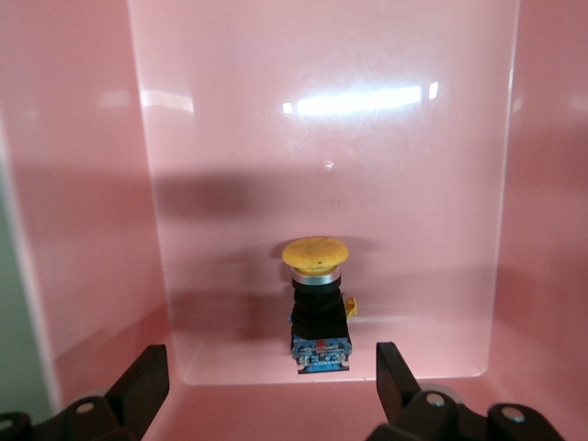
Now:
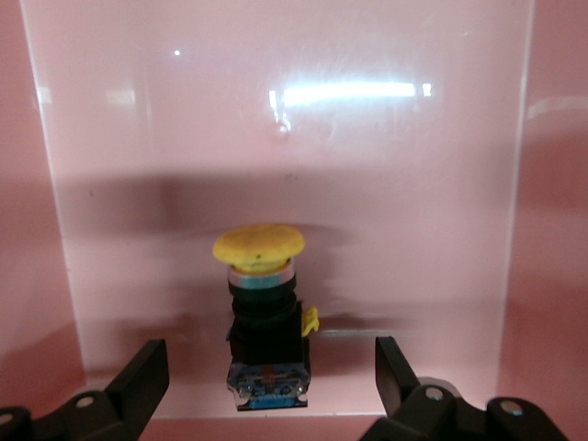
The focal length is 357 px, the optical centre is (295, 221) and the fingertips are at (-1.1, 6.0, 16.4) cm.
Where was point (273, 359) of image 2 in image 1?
[325, 335]
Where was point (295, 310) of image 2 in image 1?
[340, 300]
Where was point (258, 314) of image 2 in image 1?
[314, 303]
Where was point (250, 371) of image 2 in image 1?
[308, 344]
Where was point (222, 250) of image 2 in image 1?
[292, 257]
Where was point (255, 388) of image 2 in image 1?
[312, 356]
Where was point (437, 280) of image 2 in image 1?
[443, 274]
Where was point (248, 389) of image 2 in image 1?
[306, 357]
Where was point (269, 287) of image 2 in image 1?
[322, 284]
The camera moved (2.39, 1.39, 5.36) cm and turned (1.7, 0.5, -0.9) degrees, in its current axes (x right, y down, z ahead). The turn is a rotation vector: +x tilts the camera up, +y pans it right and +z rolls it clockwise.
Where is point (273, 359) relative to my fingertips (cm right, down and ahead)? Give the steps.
Same point in image 1: (325, 335)
Lens distortion: small
Corrected for the turn = (325, 335) rotated by (-1.7, -0.5, 0.9) degrees = (320, 347)
Shift in x = 320 - 273 = 47 px
Pixels from centre = 320 - 295 = 25 px
Depth = (focal length × move right - pixels from centre × move ahead) / shift = (357 × 2.39 - 25 × 5.36) / 47 = (853.23 - 134) / 47 = 719.23 / 47 = 15.3 cm
Right of the camera = (x - centre x) × depth / focal length = (273 - 295) × 15.3 / 357 = -0.9 cm
Down from the camera = (y - centre y) × depth / focal length = (359 - 221) × 15.3 / 357 = 5.9 cm
From the fingertips = (right, down, depth) - fingertips = (-0.9, 5.9, 15.3) - (-1.1, 6.0, 16.4) = (0.2, -0.1, -1.1) cm
Would closing now pinch that exact spot? yes
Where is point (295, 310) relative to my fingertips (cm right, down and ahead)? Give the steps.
Same point in image 1: (340, 300)
Lens distortion: small
Corrected for the turn = (340, 300) rotated by (-1.7, -0.5, 0.9) degrees = (336, 312)
Shift in x = 336 - 295 = 41 px
Pixels from centre = 336 - 295 = 41 px
Depth = (focal length × move right - pixels from centre × move ahead) / shift = (357 × 2.39 - 41 × 5.36) / 41 = (853.23 - 219.76) / 41 = 633.47 / 41 = 15.5 cm
Right of the camera = (x - centre x) × depth / focal length = (295 - 295) × 15.5 / 357 = 0.0 cm
Down from the camera = (y - centre y) × depth / focal length = (310 - 221) × 15.5 / 357 = 3.9 cm
From the fingertips = (right, down, depth) - fingertips = (0.0, 3.9, 15.5) - (-1.1, 6.0, 16.4) = (1.1, -2.1, -0.9) cm
Would closing now pinch that exact spot? no
